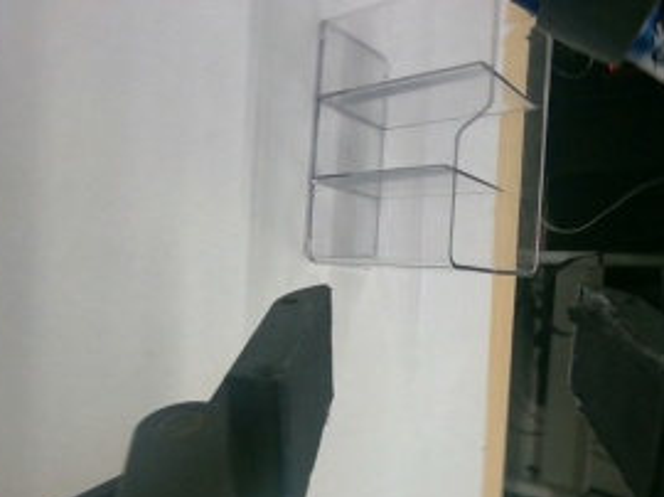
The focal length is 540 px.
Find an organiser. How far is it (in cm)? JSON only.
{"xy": [426, 200], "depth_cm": 23.3}
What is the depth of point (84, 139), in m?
0.186
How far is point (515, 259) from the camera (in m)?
0.266
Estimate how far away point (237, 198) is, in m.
0.240
